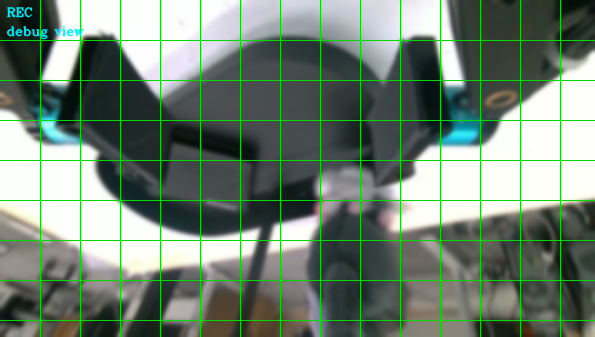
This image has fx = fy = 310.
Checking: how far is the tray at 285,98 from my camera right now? 23.1 centimetres
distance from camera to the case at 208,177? 29.5 centimetres
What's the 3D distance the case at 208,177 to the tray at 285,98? 11.8 centimetres
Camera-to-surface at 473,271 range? 161.1 centimetres
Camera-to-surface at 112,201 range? 39.6 centimetres
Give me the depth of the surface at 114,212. 41.8 centimetres
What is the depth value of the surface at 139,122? 9.0 centimetres
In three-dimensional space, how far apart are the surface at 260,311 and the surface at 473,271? 168.4 centimetres
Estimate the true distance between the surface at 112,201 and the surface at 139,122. 36.6 centimetres
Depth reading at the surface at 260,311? 254.1 centimetres
